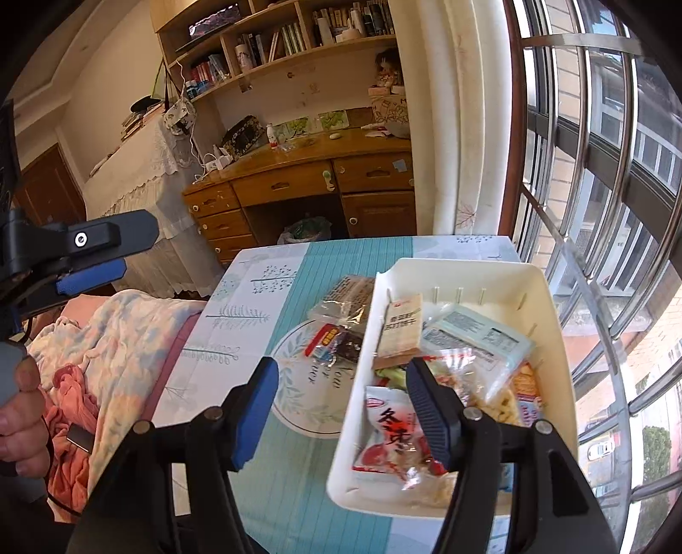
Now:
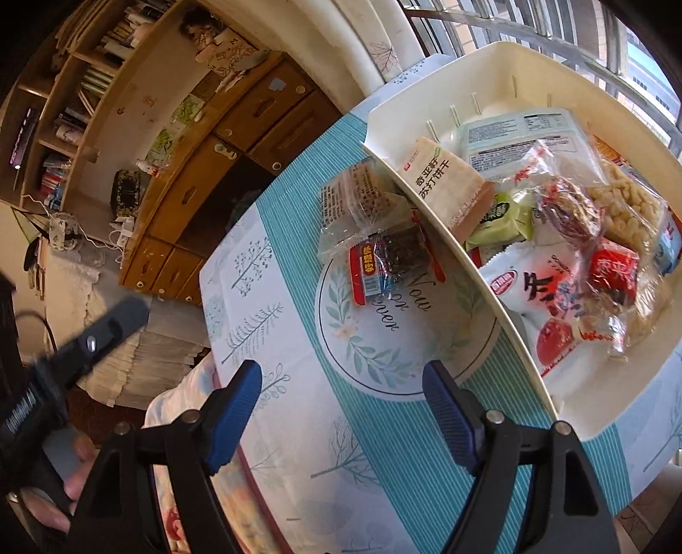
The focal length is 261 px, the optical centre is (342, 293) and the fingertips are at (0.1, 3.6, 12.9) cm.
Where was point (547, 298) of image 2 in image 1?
[387, 428]
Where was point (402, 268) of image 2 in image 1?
[342, 356]
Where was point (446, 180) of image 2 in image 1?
[403, 331]
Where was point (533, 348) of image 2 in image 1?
[364, 450]
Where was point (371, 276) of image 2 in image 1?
[323, 346]
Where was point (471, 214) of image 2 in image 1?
[393, 358]
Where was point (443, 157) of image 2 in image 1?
[415, 316]
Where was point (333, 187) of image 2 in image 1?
[349, 282]
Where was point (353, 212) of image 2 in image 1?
[342, 306]
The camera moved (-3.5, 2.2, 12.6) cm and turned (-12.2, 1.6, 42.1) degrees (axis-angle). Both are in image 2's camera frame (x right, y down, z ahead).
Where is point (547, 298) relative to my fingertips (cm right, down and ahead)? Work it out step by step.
In image 1: (387, 428)
Lens distortion: too large to triangulate
Depth ≈ 13.4 cm
Right of the camera ≈ 13.7 cm
Down from the camera ≈ 0.3 cm
Offset = (right, down, depth) − fingertips = (13.7, 0.3, 13.4) − (0.1, 3.6, 12.9) = (13.6, -3.3, 0.5) cm
Would the fingertips close on that exact spot? no
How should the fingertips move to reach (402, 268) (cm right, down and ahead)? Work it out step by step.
In image 1: (342, 356)
Lens distortion: small
Without the rotation = (342, 356) rotated by (12.2, -1.6, -42.1) degrees = (357, 291)
Parallax in x = 357 − 402 = -45 px
Pixels from centre = 357 − 342 = 15 px
Depth = (focal length × move right − pixels from centre × move ahead) ÷ parallax = (261 × (-3.5) − 15 × 12.6) ÷ (-45) = (-913.5 − 189) ÷ (-45) = -1102.5 ÷ (-45) = 24.5 cm
Right of the camera ≈ 5.8 cm
Down from the camera ≈ -2.4 cm
Offset = (right, down, depth) − fingertips = (5.8, -2.4, 24.5) − (0.1, 3.6, 12.9) = (5.7, -6.0, 11.6) cm
Would the fingertips close on that exact spot? no
